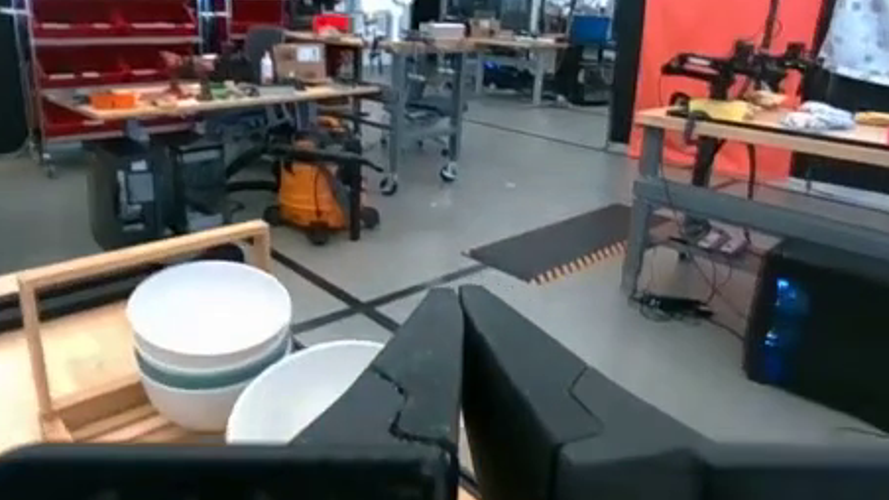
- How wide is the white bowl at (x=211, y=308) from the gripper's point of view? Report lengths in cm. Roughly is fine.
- 15 cm
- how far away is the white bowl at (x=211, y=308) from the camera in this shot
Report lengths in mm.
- 624 mm
